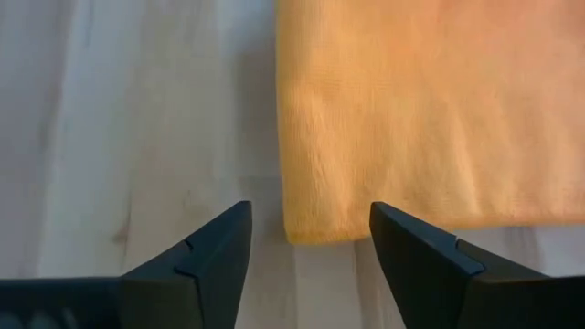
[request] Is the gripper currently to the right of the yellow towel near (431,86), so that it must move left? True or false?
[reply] false
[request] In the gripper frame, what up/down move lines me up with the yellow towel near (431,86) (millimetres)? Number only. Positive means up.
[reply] 38
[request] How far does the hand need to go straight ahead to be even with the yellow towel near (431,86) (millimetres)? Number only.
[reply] 75
